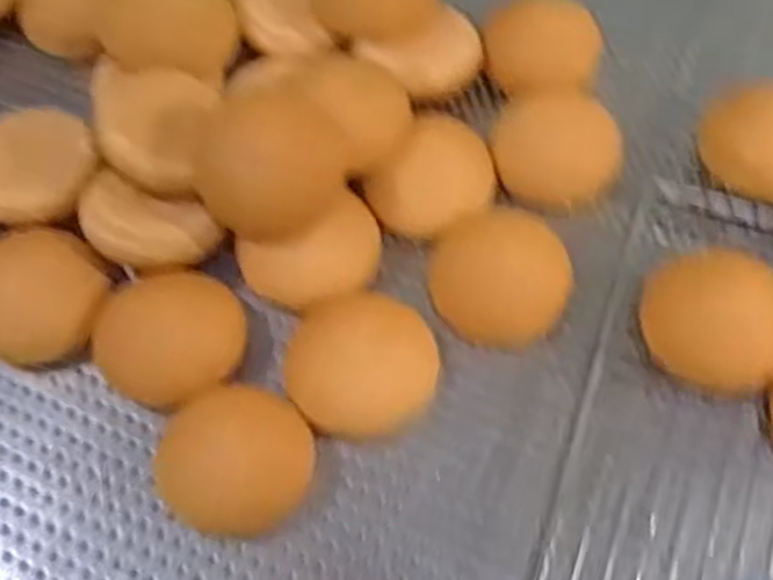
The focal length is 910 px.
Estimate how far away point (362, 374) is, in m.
0.62
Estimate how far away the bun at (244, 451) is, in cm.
60.8
